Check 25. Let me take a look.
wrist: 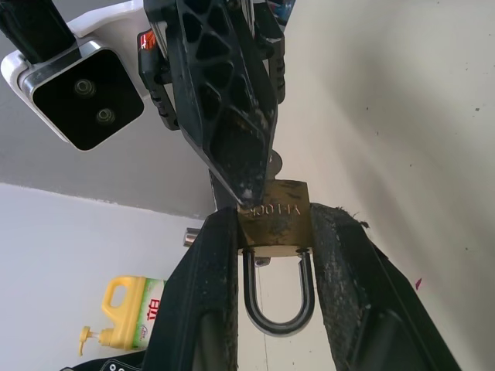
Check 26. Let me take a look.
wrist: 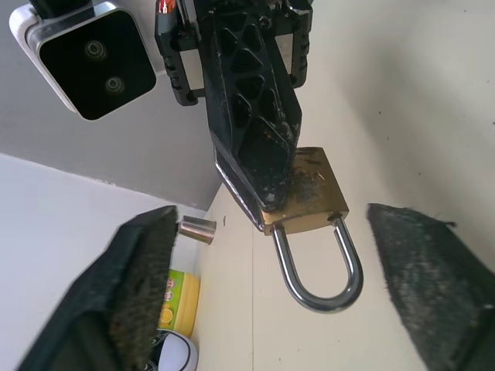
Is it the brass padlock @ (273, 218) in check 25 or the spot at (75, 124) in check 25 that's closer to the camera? brass padlock @ (273, 218) in check 25
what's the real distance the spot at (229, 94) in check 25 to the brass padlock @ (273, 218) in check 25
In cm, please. 3.9
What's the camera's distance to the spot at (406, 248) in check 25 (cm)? 17.7
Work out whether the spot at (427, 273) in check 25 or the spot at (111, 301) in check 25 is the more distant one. spot at (111, 301) in check 25
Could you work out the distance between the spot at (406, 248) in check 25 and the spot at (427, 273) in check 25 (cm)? 2.0
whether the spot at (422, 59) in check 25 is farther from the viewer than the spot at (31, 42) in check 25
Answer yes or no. yes
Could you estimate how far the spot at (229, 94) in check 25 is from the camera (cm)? 8.3
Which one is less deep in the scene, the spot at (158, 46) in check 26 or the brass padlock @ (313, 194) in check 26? brass padlock @ (313, 194) in check 26
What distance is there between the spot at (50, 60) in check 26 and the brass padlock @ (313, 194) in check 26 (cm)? 12.6
